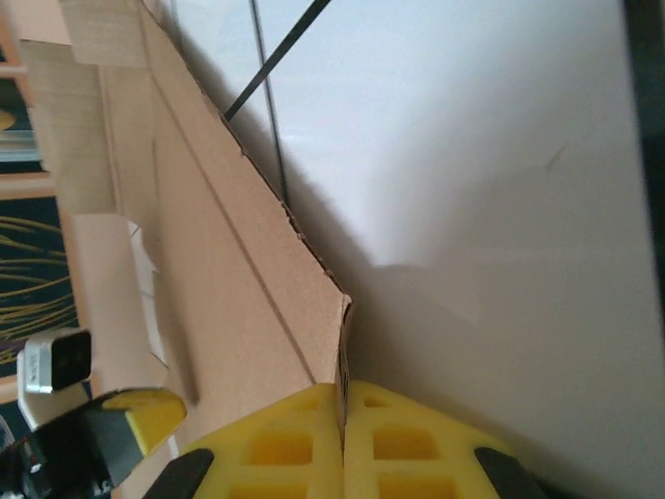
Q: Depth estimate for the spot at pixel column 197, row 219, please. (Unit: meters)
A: 0.224 meters
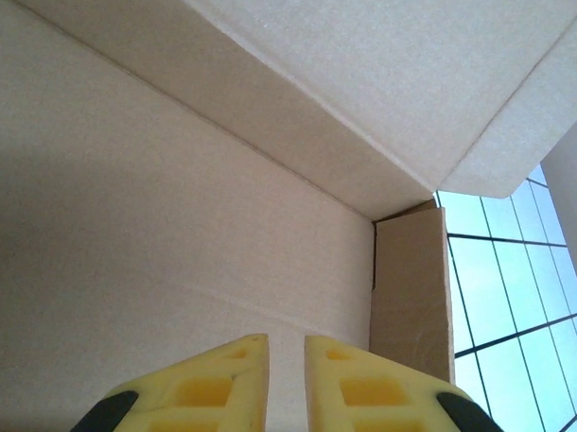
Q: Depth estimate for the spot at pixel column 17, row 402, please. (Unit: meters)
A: 0.118 meters
